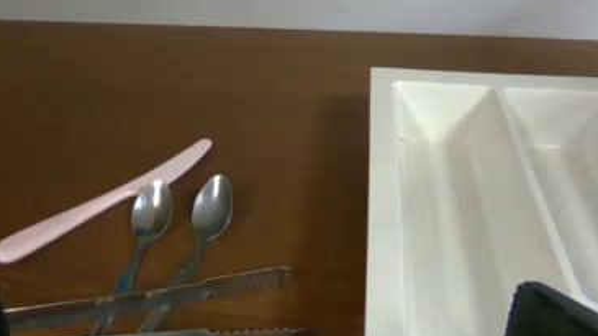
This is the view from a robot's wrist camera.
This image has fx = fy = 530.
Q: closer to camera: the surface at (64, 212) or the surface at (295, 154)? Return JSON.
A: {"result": "surface at (64, 212)"}
